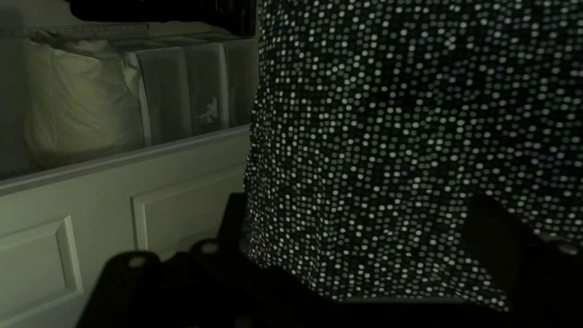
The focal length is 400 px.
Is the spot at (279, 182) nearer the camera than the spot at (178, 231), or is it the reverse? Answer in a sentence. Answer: Of the spot at (279, 182) and the spot at (178, 231), the lower depth value goes to the spot at (279, 182).
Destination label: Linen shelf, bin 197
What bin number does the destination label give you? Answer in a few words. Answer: Bin 197
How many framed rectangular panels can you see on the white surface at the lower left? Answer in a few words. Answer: Two panels
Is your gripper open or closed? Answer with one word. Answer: Open
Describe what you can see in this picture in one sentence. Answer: In a dim room, a large piece of black fabric covered in small pale dots fills the right side, with a white panelled surface and a pale, bulky bundle beside pale storage containers on the left, and dark gripper parts along the bottom.
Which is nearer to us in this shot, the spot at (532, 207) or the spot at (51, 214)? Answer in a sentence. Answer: Of the two, the spot at (532, 207) and the spot at (51, 214), the one nearest the camera is the spot at (532, 207).
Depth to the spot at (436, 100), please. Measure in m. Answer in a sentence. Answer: The camera is separated from the spot at (436, 100) by 0.337 meters.
